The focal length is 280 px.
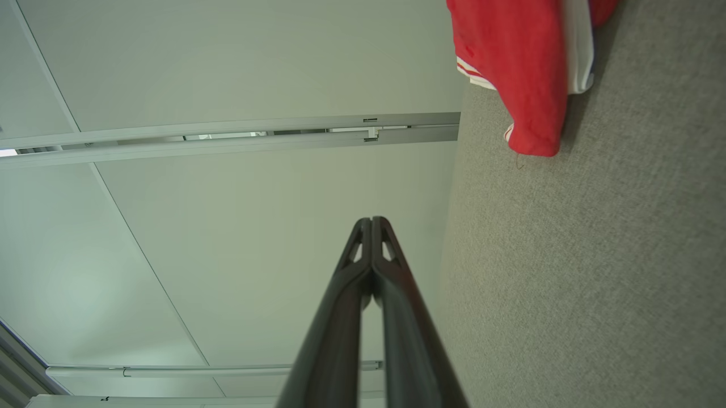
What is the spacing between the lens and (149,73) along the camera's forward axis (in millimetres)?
444

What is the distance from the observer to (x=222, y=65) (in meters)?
0.447

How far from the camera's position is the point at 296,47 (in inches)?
18.13

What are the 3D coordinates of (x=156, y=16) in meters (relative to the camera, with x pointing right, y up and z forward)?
(-0.324, 0.293, 0.426)

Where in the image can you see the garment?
[522,67]

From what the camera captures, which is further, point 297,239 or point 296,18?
point 297,239

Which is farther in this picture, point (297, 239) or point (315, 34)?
point (297, 239)

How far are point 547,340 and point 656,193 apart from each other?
125mm

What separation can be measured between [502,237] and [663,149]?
14.4 centimetres

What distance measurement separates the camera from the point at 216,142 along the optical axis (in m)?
0.520

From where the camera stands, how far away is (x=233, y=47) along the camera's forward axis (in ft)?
1.467

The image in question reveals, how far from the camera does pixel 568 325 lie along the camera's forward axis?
0.569ft

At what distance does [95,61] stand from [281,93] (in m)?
0.313

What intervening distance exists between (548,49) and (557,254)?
4.94 inches

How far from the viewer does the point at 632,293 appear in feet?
0.437

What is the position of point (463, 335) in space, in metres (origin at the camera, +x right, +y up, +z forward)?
(0.131, -0.172, 0.358)

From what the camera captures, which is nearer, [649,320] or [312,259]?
[649,320]

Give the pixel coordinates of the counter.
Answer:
(595, 284)

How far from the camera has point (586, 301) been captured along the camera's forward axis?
0.527ft
